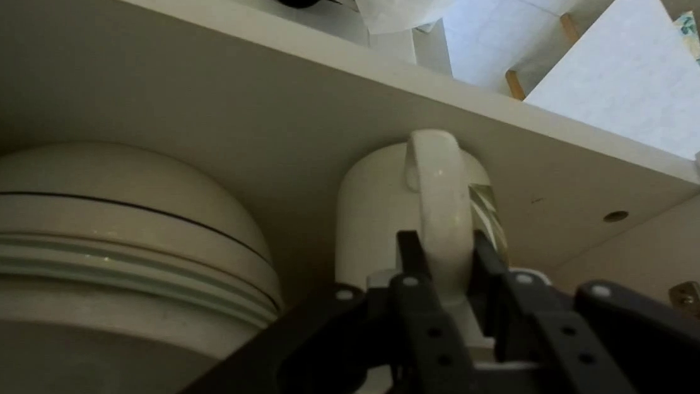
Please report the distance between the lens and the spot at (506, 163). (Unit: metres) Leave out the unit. 0.238
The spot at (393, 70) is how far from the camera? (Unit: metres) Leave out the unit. 0.198
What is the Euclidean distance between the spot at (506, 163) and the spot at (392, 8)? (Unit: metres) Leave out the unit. 0.364
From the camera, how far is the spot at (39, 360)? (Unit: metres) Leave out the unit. 0.217
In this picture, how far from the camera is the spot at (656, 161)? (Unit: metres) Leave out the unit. 0.254
